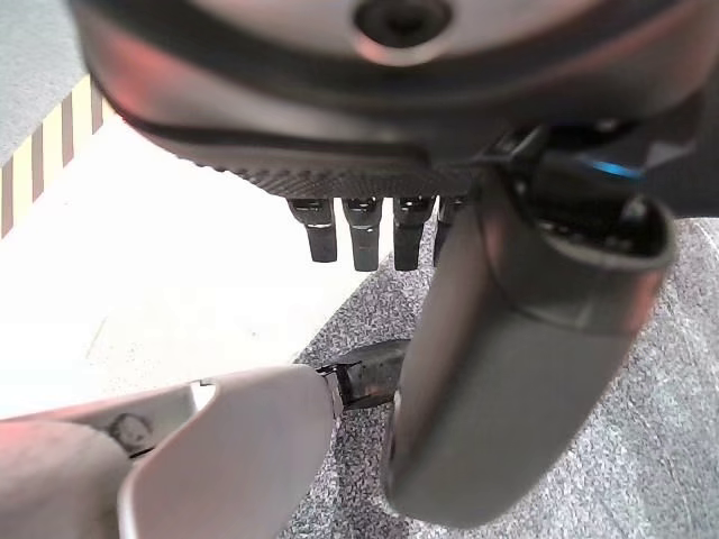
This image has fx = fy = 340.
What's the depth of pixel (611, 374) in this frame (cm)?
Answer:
6.2 cm
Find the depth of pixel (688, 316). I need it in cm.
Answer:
42.5 cm
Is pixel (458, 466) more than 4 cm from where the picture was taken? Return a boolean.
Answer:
true
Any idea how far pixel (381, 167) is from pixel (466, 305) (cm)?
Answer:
3.0 cm
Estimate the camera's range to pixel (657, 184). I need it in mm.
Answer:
60 mm
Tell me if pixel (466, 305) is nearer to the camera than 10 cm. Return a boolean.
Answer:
true
